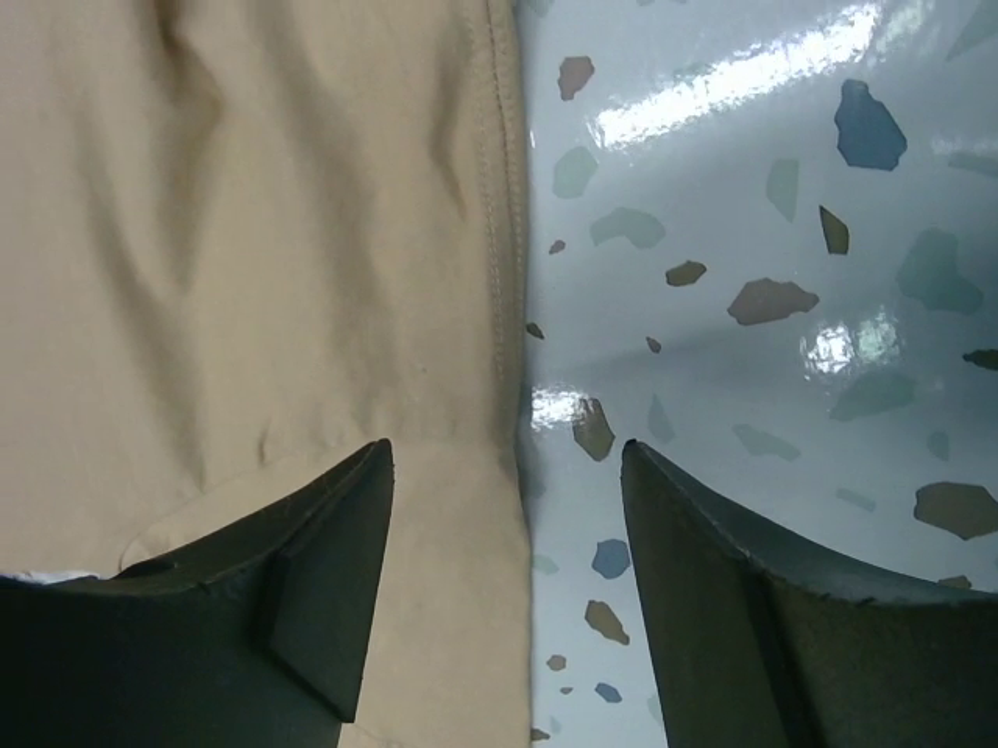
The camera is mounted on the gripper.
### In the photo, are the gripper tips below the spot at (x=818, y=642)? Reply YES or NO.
NO

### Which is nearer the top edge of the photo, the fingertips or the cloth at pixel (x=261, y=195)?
the cloth at pixel (x=261, y=195)

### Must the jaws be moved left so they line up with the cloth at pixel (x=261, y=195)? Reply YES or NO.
YES

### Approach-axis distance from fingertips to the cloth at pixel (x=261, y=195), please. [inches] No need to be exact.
4

